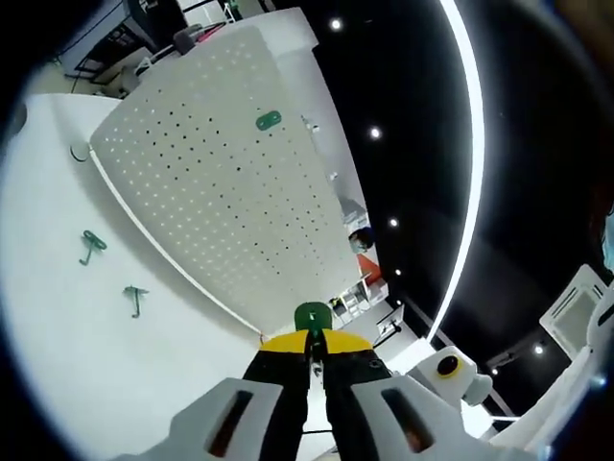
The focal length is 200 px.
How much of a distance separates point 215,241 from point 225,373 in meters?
0.26

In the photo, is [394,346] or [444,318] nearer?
[444,318]

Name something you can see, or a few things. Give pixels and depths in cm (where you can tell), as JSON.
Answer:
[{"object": "white pegboard", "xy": [221, 202], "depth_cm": 34.2}, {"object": "small metal ring", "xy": [77, 152]}, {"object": "white table", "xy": [67, 336]}, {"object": "green hook assembly", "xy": [312, 316], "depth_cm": 12.1}, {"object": "green hook plate", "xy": [269, 120], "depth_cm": 30.2}]

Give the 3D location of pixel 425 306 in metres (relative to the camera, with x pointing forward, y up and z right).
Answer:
(4.023, -1.675, 2.668)

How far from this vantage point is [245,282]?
45.6cm

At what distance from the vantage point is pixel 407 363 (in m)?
4.26

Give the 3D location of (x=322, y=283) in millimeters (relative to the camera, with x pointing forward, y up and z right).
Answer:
(568, -138, 31)

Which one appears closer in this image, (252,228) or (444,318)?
(252,228)

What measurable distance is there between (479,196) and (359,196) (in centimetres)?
237.9

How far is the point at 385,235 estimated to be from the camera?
3959mm

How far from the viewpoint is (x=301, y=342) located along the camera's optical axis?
0.09 m

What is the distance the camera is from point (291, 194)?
15.42 inches

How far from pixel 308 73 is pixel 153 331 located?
3.09 m

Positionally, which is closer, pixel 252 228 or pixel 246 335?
pixel 252 228

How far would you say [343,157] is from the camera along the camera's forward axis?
3091 millimetres

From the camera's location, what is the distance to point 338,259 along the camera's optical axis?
1.779 ft

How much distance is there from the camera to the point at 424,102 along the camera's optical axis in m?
1.67

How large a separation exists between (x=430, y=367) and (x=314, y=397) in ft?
2.07
